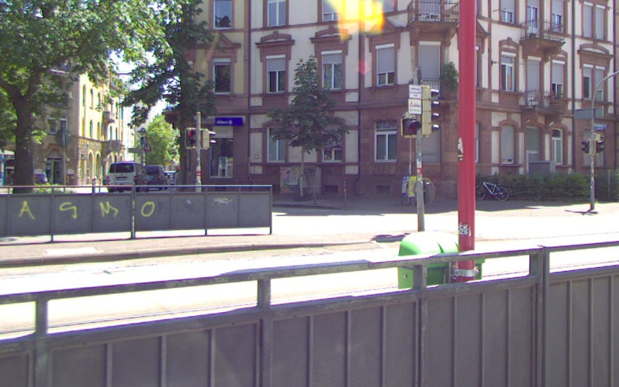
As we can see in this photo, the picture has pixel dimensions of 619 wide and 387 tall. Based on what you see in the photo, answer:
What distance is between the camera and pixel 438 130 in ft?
91.6

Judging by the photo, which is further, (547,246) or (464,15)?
(547,246)

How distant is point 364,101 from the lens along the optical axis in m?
29.1

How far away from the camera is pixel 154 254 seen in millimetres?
9384

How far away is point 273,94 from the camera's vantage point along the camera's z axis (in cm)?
3167

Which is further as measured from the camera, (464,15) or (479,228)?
(479,228)

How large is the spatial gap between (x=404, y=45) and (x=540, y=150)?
33.6 feet

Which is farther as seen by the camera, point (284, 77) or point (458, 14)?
point (284, 77)

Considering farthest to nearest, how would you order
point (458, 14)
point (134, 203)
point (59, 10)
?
point (59, 10) → point (134, 203) → point (458, 14)

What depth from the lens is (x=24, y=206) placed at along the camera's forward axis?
1044 centimetres

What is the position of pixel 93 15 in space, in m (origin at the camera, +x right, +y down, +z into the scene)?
(-5.62, -4.47, 14.86)

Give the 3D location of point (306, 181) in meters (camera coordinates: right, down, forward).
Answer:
(-0.17, -0.64, 30.46)

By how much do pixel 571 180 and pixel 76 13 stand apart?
22742mm

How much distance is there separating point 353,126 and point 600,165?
1599cm

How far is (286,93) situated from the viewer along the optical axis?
3128cm

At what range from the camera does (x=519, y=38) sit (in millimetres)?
30176

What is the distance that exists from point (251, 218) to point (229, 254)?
262cm

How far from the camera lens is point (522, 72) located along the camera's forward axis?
30630 millimetres

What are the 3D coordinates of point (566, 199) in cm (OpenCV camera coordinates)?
(1184, 27, 2576)

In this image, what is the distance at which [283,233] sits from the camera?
1170cm

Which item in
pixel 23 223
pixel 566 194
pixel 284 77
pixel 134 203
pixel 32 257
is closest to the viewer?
pixel 32 257

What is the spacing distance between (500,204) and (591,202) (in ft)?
15.3

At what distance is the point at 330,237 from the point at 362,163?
18.6m
